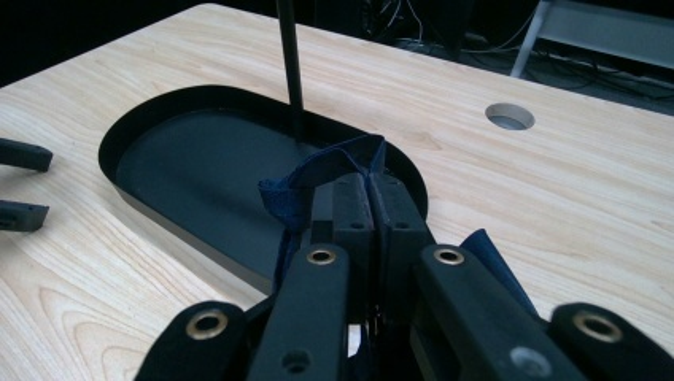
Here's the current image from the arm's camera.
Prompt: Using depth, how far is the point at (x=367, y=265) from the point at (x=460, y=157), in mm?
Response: Roughly 266 millimetres in a straight line.

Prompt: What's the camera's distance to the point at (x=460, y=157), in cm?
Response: 31.9 centimetres from the camera.

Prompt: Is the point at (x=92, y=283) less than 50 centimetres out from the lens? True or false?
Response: true

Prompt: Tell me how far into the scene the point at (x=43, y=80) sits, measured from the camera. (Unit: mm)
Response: The point at (x=43, y=80) sits about 434 millimetres away.

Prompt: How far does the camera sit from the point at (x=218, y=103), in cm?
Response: 37.2 centimetres from the camera.

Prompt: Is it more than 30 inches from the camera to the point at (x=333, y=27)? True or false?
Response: true

